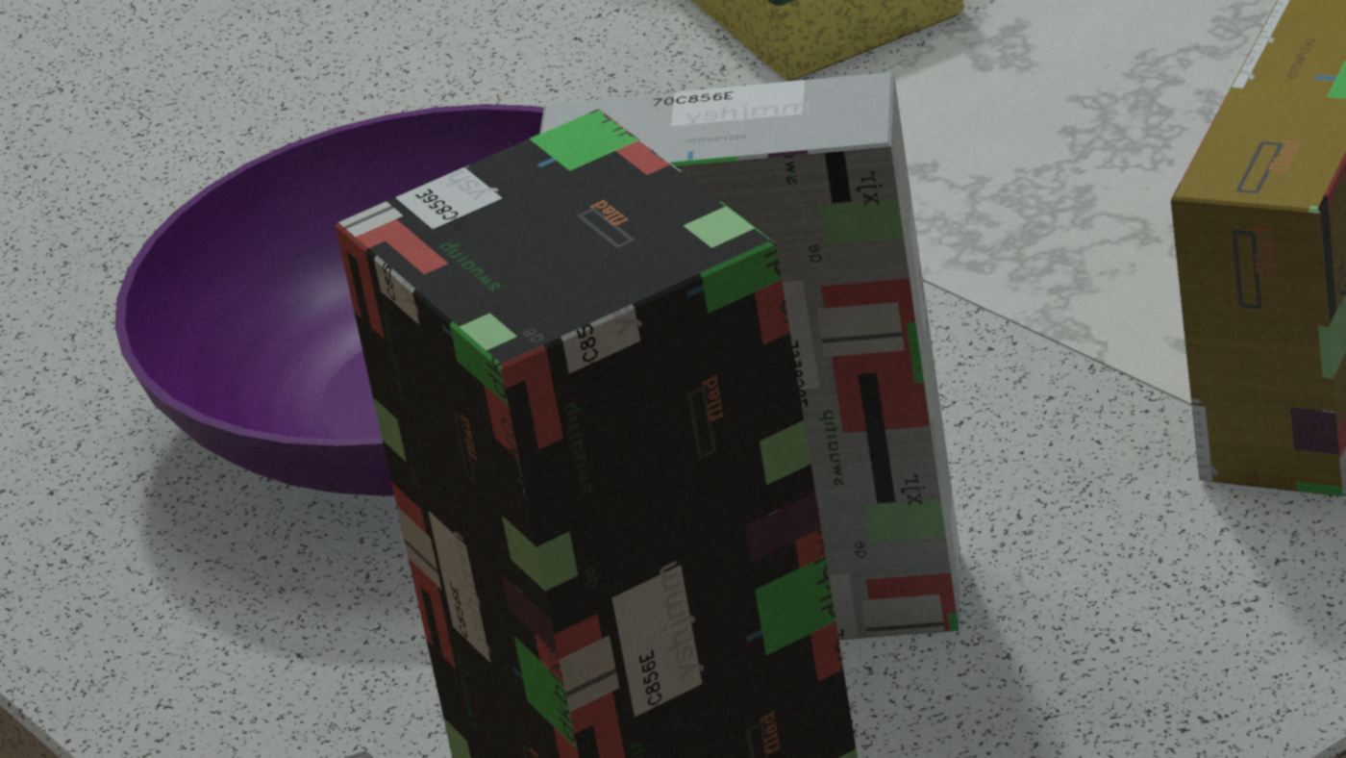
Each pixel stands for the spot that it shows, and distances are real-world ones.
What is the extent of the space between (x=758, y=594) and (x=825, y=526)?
178mm

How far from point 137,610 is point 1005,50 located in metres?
0.357

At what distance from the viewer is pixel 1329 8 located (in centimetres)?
134.1

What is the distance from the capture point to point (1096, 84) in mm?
1506

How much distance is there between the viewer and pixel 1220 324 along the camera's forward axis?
129.1 cm

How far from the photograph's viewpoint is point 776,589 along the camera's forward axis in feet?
3.595

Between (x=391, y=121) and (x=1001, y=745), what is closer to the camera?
(x=1001, y=745)

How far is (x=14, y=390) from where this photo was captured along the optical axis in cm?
145.3

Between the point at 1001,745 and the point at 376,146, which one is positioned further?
the point at 376,146

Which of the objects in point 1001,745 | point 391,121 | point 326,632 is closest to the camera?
point 1001,745

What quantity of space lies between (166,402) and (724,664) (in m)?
0.300

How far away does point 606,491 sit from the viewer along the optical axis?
1.056 m

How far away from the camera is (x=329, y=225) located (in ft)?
4.785

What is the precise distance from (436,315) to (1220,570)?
0.323 m

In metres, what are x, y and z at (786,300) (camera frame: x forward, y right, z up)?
(1.229, 0.029, 0.020)

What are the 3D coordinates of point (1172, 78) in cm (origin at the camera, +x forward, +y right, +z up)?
(150.2, 15.7, 9.4)

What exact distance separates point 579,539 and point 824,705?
0.304 ft

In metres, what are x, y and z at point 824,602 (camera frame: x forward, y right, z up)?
(1.105, 0.035, -0.052)

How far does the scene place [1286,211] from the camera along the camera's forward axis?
4.139ft

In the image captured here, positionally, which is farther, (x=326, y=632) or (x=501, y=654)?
(x=326, y=632)

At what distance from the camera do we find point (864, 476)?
4.133ft

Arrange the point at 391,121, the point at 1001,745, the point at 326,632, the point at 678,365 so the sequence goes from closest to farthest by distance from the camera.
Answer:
the point at 678,365 < the point at 1001,745 < the point at 326,632 < the point at 391,121

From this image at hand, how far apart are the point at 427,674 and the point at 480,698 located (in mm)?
175
